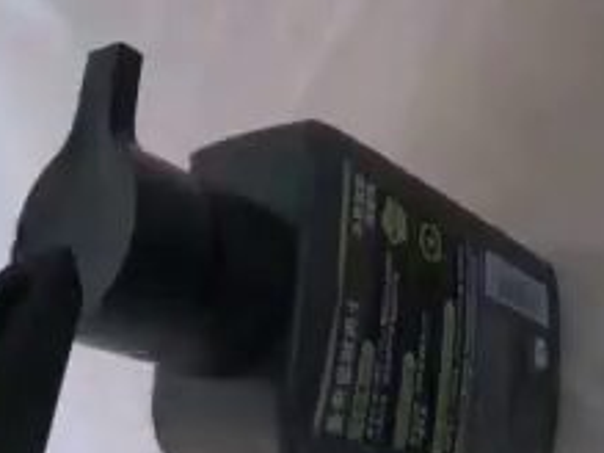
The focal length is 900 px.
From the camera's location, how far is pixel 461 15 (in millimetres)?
240

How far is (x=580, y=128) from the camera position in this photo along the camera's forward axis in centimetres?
22.3

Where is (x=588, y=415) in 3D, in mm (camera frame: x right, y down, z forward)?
(65, 43, 198)

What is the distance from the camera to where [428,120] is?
239 mm

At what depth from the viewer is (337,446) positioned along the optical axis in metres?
0.145

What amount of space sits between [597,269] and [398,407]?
0.256 feet

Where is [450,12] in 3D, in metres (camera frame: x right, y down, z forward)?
(0.040, -0.056, 0.240)

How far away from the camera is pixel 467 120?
236 millimetres

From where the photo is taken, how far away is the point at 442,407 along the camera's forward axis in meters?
0.167

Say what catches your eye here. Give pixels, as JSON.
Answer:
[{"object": "black pump bottle", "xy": [359, 332]}]

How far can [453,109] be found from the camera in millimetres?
237

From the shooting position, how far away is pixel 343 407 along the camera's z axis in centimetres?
14.6
